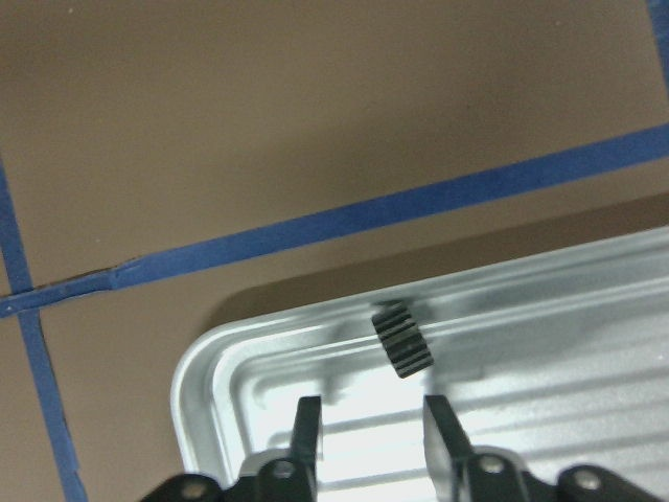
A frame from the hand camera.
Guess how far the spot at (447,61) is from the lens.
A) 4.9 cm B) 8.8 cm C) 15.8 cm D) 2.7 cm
C)
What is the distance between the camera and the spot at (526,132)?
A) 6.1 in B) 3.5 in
A)
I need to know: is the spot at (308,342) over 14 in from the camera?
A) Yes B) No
B)
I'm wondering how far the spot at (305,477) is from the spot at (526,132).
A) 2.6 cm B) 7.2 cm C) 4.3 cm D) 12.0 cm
D)
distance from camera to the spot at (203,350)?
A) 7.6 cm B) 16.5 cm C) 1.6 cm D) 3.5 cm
B)
